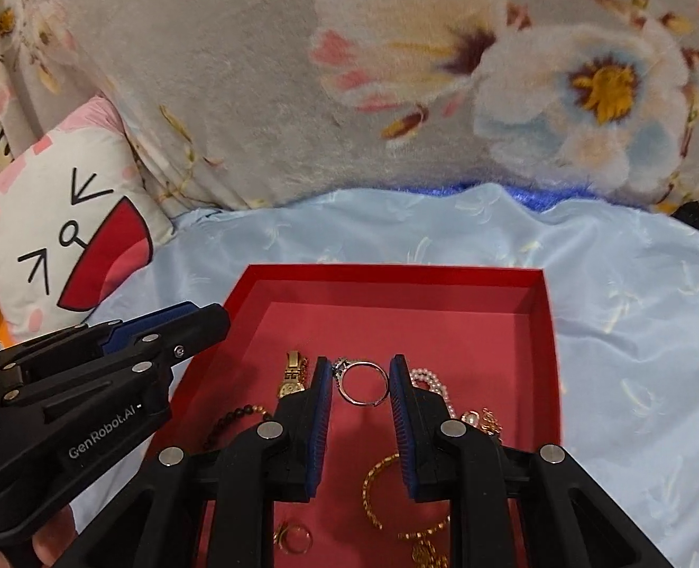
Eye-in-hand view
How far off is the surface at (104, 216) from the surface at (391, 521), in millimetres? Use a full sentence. The actual distance between the surface at (391, 521) and the surface at (104, 216) is close to 494 millimetres.
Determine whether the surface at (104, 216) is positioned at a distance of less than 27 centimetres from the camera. No.
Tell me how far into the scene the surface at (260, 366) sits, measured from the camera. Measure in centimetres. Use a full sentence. The distance from the camera to the surface at (260, 366) is 26 centimetres.
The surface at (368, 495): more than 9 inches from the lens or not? No.
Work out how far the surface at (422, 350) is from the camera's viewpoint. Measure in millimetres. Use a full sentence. The surface at (422, 350) lies at roughly 236 millimetres from the camera.
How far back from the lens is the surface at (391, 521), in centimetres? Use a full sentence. The range from the camera to the surface at (391, 521) is 16 centimetres.
